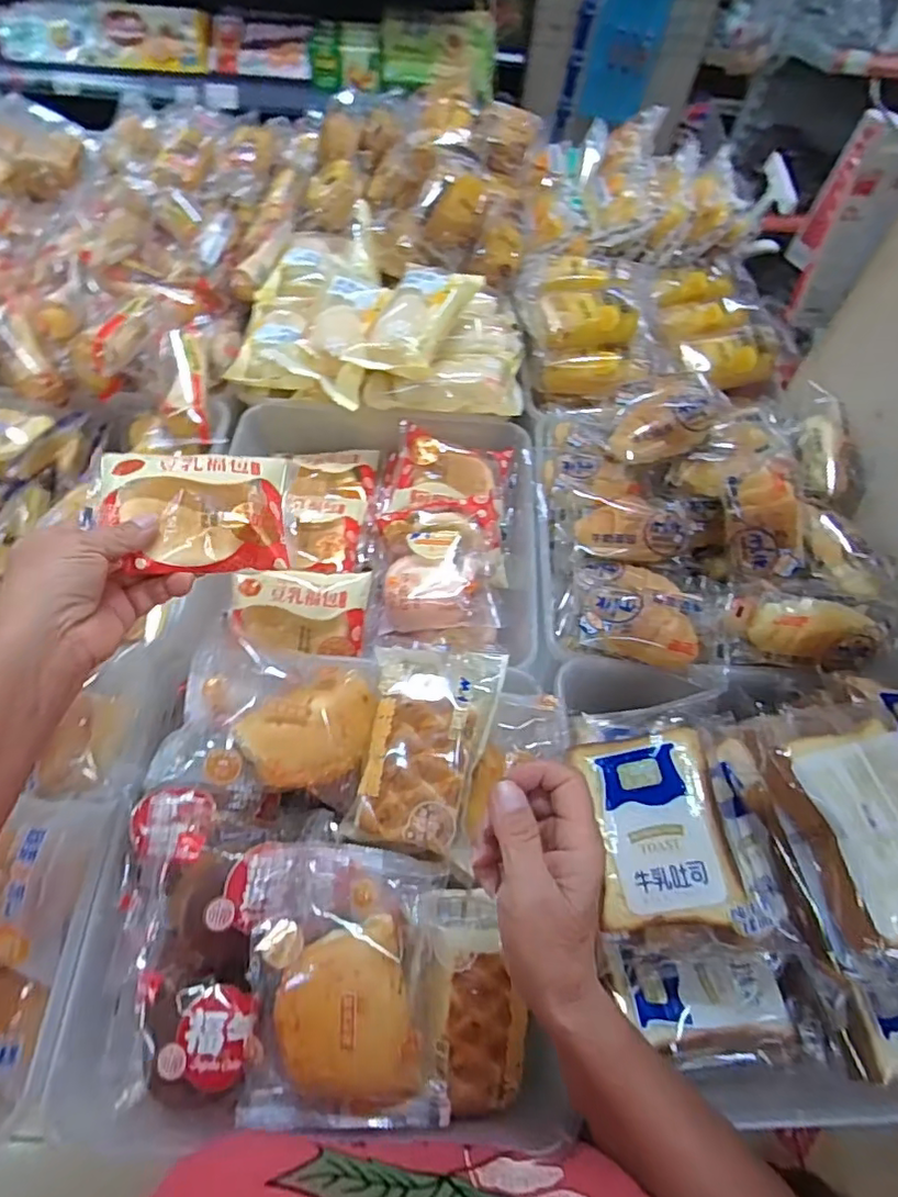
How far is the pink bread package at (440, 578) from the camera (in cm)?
54.5
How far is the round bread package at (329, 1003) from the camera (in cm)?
34.3
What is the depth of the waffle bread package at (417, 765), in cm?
39.7
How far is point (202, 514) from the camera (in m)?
0.365
